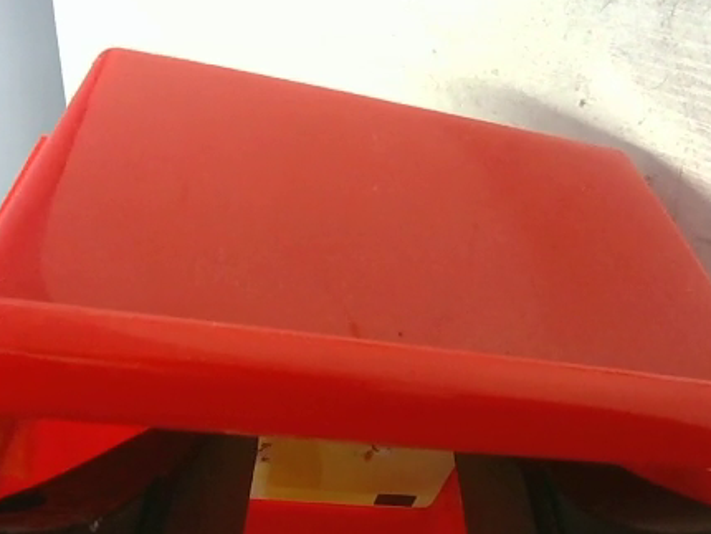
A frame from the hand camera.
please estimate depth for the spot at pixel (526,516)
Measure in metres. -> 0.084 m
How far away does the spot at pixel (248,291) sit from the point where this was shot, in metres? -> 0.084 m
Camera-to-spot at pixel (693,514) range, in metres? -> 0.065 m
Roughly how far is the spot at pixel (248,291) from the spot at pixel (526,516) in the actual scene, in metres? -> 0.047 m
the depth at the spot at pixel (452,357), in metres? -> 0.069 m
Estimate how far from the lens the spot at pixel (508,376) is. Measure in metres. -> 0.069 m
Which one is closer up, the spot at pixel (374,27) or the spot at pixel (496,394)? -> the spot at pixel (496,394)
